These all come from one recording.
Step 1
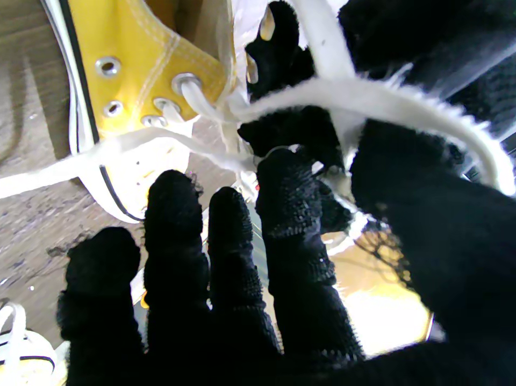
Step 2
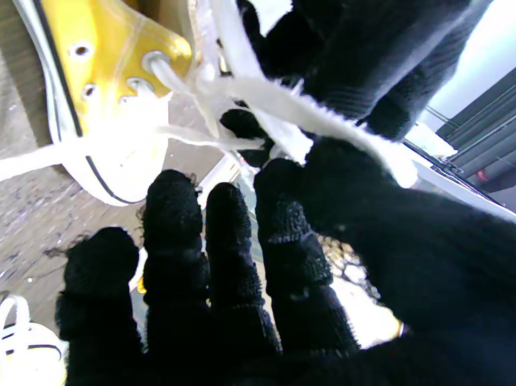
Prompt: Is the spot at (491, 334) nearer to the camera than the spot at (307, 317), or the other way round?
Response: the spot at (491, 334)

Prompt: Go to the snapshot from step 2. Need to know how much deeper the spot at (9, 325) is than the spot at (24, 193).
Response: roughly 0.056 m

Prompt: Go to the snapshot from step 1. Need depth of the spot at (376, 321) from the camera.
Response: roughly 0.627 m

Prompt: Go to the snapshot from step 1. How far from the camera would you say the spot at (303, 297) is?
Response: roughly 0.098 m

